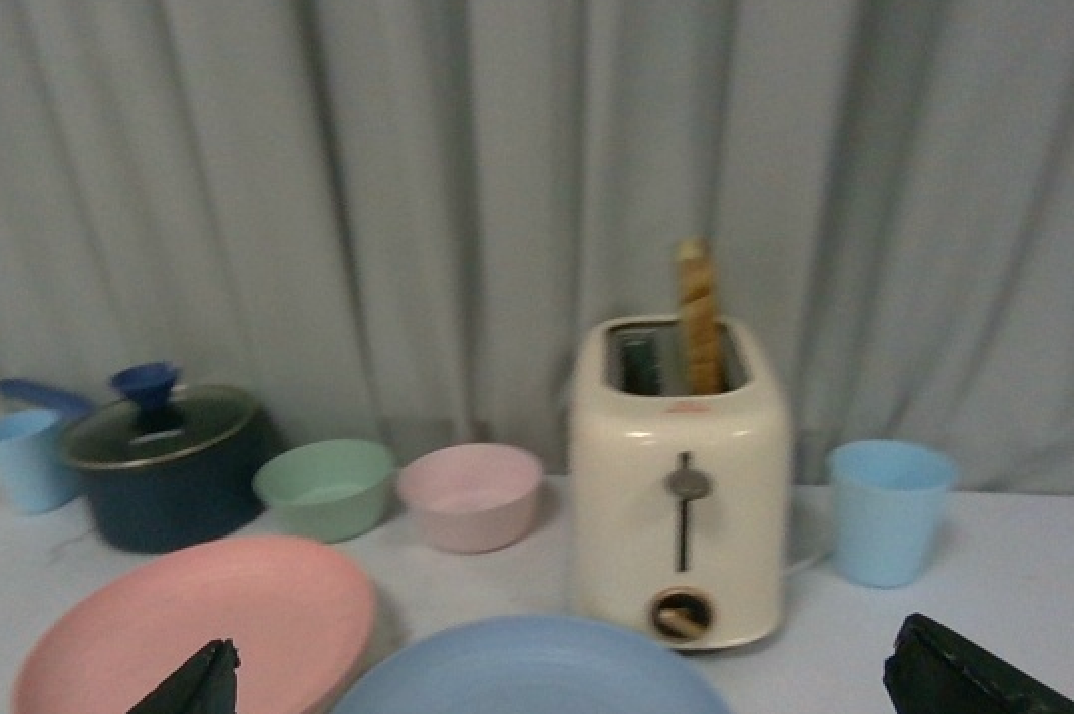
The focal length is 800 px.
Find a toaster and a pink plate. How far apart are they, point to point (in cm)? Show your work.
Toaster: at (679, 474), depth ≈ 43.8 cm
Pink plate: at (288, 596), depth ≈ 59.0 cm
Difference in the image plane ≈ 26.4 cm
Depth difference = 59.0 − 43.8 = 15.2 cm
Distance = √(difference in the image plane² + depth difference²) = √(26.4² + 15.2²) = 30.5 cm
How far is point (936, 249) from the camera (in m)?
0.54
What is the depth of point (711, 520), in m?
0.46
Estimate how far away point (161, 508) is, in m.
0.66
